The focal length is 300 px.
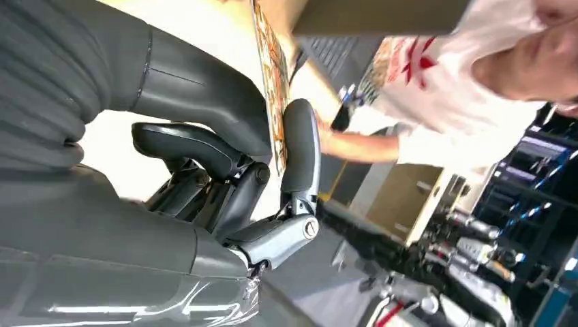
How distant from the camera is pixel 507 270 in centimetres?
382.1

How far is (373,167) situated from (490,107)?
233.7 cm

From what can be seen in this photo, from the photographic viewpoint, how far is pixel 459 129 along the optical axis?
0.738 metres

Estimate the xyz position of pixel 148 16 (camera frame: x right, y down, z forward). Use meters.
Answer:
(-0.145, -0.154, 0.301)

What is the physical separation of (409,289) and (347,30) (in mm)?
1722

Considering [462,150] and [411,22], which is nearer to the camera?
[411,22]

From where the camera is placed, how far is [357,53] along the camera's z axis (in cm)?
58.3

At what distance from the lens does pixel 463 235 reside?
4.030 meters

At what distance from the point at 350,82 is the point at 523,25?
14.71 inches

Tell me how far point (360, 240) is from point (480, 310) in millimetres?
792

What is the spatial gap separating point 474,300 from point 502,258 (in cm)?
297.2

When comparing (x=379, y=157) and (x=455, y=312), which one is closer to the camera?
(x=379, y=157)

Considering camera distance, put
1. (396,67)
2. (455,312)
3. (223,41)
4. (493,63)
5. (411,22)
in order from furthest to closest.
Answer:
(455,312), (396,67), (493,63), (223,41), (411,22)

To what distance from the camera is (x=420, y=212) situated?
2.449 meters

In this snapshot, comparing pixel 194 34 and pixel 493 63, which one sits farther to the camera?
pixel 493 63

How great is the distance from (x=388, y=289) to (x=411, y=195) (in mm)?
1036

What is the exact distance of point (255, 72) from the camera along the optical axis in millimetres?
434

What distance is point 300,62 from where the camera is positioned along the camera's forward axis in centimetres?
46.8

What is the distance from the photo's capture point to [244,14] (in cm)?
37.7

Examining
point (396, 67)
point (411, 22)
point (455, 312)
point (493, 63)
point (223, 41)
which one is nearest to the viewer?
point (411, 22)

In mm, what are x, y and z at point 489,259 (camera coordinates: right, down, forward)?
(2615, 1228, 3828)

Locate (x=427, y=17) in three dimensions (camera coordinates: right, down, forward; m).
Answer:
(0.130, -0.140, 0.275)

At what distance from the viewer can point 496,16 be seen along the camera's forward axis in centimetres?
62.2
